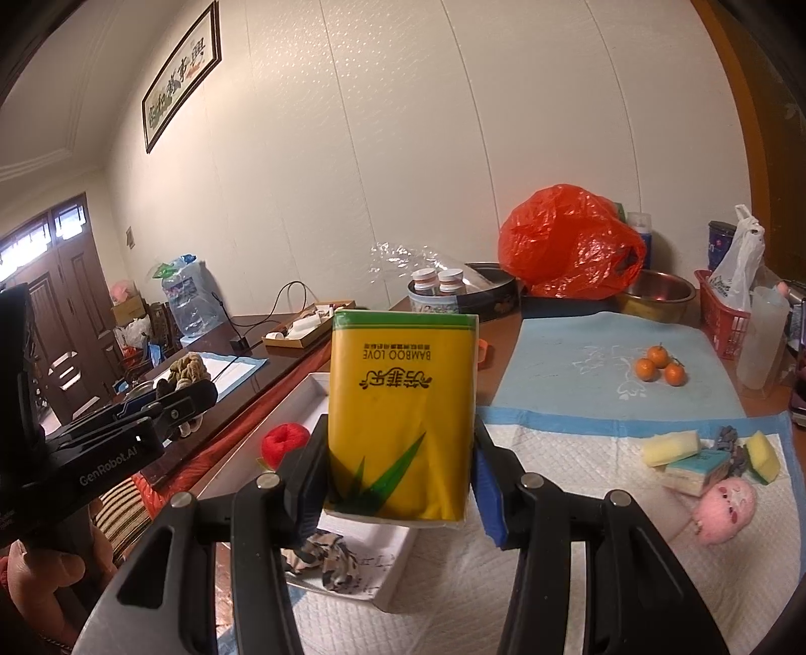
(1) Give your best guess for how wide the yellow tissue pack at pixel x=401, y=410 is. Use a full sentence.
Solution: The yellow tissue pack at pixel x=401, y=410 is approximately 0.048 m in width.
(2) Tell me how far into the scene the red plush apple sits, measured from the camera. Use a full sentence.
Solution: From the lens, the red plush apple is about 0.355 m away.
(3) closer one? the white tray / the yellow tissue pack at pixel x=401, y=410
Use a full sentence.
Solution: Weighing the white tray against the yellow tissue pack at pixel x=401, y=410 for camera distance, the nearer is the yellow tissue pack.
